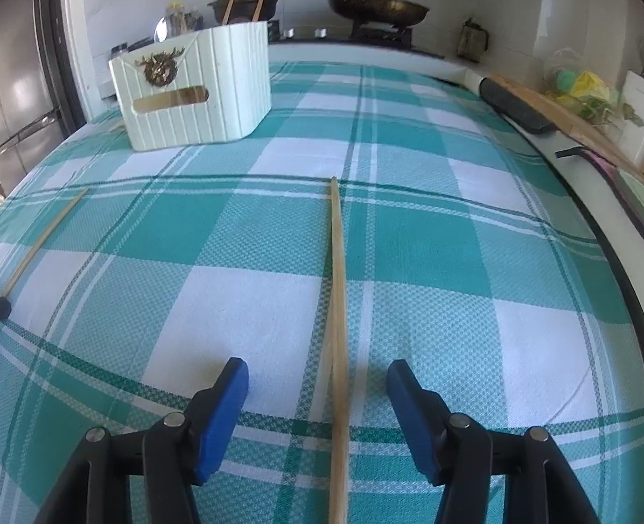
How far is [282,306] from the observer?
0.463ft

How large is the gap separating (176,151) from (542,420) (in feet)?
1.212

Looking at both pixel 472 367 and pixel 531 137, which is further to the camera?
pixel 531 137

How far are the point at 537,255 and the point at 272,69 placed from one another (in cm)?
61.0

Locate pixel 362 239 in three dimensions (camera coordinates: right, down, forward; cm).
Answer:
(2.5, -1.4, 17.4)

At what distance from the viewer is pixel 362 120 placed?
1.017 ft

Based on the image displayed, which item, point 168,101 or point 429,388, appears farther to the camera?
point 168,101

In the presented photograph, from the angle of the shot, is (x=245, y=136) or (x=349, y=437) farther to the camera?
(x=245, y=136)

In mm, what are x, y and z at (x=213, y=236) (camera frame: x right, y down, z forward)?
(-70, -17, 175)

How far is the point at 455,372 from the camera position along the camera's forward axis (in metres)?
0.118

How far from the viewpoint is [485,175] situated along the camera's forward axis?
24.2 cm

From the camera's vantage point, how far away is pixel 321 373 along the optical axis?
0.389 ft

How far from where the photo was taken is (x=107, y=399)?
9.9cm

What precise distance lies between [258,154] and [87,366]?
217mm

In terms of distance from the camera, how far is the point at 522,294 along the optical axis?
14.8 cm

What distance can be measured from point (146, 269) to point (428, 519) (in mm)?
199

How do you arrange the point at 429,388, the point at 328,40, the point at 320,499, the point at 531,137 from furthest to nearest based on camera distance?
1. the point at 328,40
2. the point at 531,137
3. the point at 429,388
4. the point at 320,499

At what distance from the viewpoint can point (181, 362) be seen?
118mm

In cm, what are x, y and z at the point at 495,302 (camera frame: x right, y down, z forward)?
(10.1, 2.1, 14.4)

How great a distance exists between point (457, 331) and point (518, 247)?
0.328ft

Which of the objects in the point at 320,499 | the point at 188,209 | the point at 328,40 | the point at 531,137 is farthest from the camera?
the point at 328,40

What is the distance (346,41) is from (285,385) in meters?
0.806

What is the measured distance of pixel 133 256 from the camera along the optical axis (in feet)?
0.532
